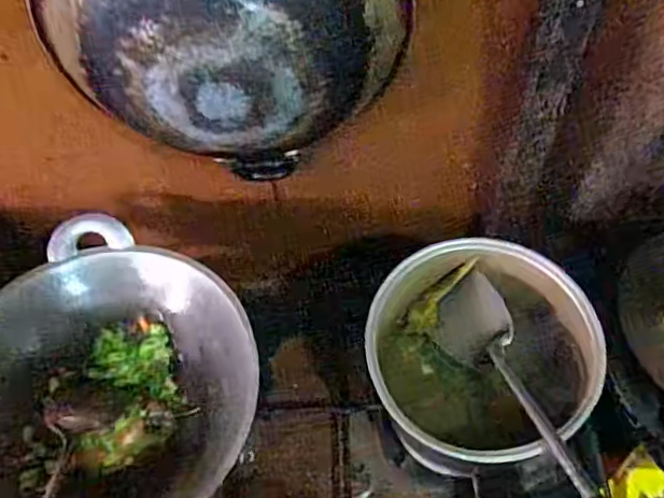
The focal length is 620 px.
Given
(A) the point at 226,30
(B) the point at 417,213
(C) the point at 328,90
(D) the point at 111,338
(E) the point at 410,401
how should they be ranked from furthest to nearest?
1. (B) the point at 417,213
2. (D) the point at 111,338
3. (E) the point at 410,401
4. (C) the point at 328,90
5. (A) the point at 226,30

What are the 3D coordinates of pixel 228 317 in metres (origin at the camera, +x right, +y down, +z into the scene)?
(-0.119, 0.079, 0.723)

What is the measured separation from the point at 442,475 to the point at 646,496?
261 millimetres

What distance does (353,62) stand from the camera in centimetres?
57.6

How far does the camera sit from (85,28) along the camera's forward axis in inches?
20.93

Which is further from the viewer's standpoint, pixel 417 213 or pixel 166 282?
pixel 417 213

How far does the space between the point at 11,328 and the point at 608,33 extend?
0.781m

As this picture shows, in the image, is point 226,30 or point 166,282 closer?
point 226,30

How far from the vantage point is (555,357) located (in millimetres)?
690

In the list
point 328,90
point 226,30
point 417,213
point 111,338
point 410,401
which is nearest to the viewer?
point 226,30

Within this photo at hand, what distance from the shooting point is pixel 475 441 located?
0.651 metres

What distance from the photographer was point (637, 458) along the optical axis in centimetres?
74.5

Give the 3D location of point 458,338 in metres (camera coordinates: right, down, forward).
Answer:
(0.144, 0.101, 0.705)

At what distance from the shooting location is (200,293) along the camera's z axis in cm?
72.8

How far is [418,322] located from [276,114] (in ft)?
0.983

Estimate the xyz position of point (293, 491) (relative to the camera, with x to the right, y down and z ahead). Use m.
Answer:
(-0.044, 0.279, 0.723)

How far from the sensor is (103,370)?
776mm

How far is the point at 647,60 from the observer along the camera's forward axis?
0.717 meters

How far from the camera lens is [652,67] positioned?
719 millimetres

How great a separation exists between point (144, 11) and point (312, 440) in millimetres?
506

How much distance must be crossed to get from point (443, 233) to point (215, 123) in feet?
1.551

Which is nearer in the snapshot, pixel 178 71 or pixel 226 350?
pixel 178 71

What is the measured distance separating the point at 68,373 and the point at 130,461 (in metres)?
0.138
